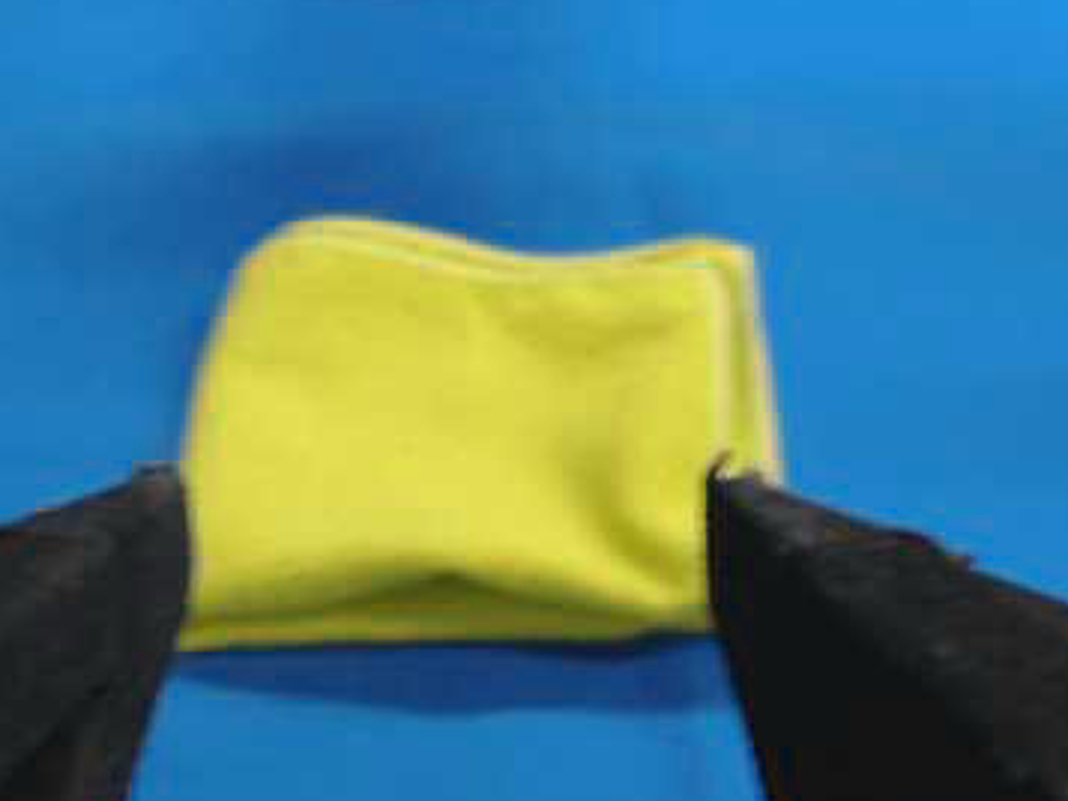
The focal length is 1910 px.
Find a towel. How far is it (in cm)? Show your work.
Position in the image: (462, 428)
Opposite edges: (186, 434), (776, 434)
Size in the image = 776 − 186 = 590 px
Real size ≈ 14.5 cm
Distance = focal length × real size / size in the image = 1910 × 14.5 / 590 = 46.9 cm
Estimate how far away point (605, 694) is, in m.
0.411
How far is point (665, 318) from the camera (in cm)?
50.4
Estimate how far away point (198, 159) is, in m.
0.598
